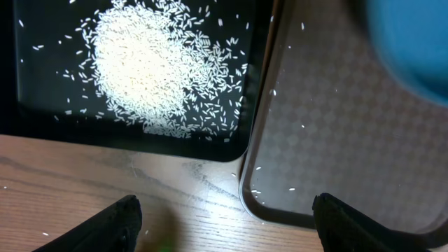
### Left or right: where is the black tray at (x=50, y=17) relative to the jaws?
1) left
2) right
1) left

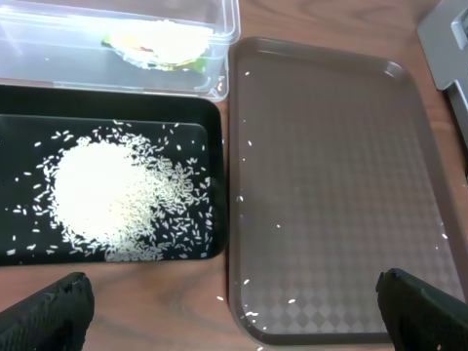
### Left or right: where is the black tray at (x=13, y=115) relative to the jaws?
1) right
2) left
2) left

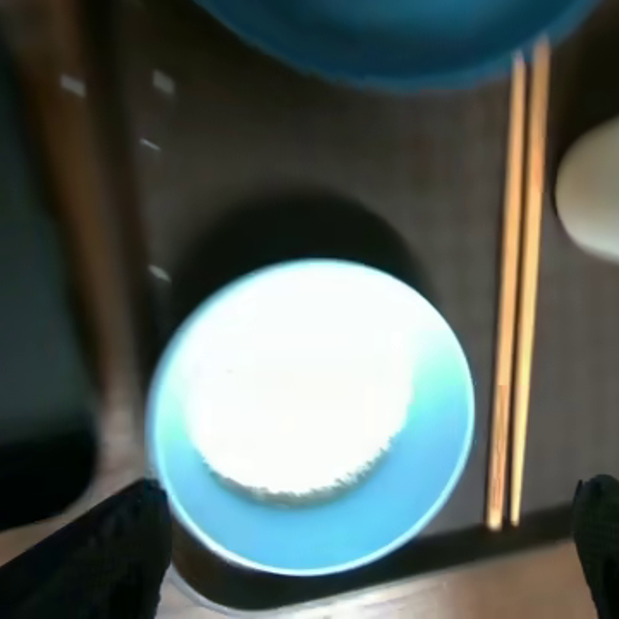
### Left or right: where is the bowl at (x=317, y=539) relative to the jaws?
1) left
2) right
1) left

